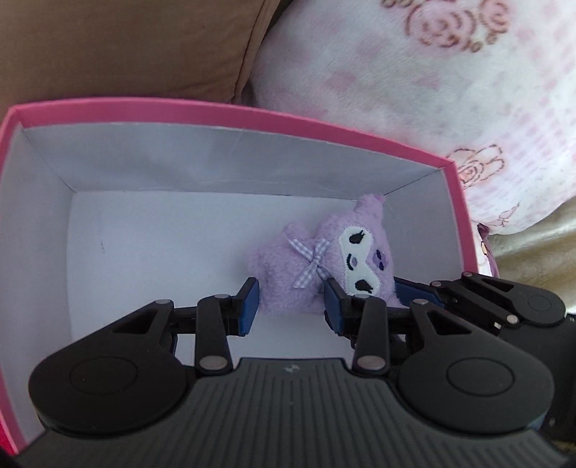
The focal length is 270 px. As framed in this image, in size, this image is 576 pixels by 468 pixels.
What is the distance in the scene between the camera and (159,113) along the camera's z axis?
0.098m

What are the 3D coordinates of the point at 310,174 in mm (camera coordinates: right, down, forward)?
(14, -33, 187)

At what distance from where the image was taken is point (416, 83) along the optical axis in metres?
0.129

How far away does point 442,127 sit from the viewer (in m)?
0.159

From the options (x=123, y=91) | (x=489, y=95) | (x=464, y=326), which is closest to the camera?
(x=464, y=326)

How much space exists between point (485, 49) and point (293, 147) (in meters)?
0.131

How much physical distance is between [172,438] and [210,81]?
13.6 cm

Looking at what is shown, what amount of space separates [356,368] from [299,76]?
5.80 inches

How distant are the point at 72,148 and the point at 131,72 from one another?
0.054 m

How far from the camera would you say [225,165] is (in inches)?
6.19

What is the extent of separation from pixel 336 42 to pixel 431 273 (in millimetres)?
184

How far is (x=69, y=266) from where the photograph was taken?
0.467ft

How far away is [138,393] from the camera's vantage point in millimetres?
45

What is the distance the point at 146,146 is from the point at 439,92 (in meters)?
0.171

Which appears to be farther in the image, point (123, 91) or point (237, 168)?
point (237, 168)

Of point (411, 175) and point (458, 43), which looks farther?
point (411, 175)

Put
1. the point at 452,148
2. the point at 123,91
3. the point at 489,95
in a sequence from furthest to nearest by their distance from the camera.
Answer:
the point at 452,148 > the point at 489,95 > the point at 123,91

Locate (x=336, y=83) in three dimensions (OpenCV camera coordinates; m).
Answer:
(0.026, -0.080, 0.139)

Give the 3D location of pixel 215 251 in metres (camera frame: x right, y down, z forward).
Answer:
(-0.056, 0.022, 0.195)

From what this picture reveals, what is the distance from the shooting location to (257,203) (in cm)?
21.7

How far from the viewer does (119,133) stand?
102mm

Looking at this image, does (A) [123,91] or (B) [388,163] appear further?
(B) [388,163]

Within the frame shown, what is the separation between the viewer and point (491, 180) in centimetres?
23.3
